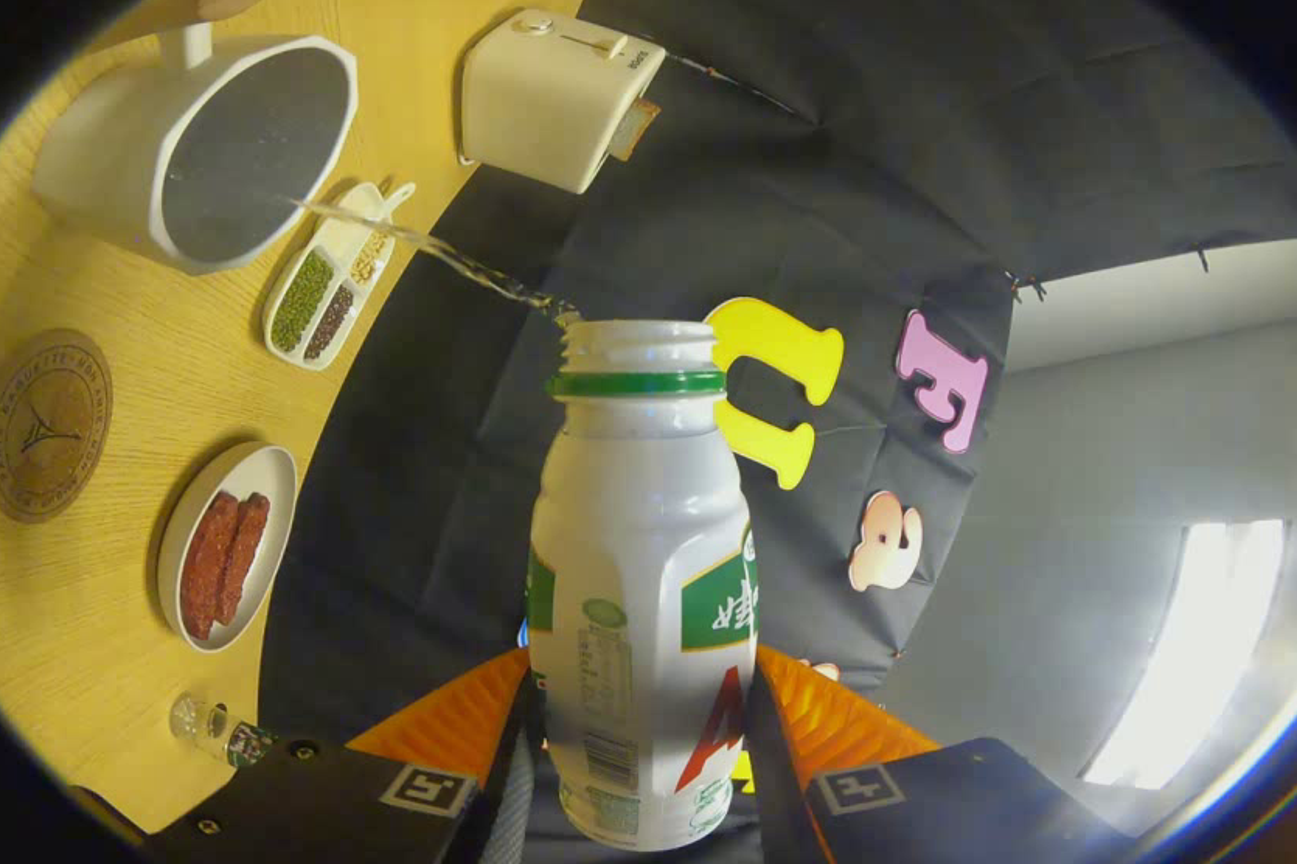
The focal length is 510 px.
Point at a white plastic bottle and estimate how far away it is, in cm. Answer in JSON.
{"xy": [642, 558], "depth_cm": 9.3}
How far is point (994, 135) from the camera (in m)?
0.73
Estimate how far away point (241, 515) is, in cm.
33.3
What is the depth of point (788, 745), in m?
0.09
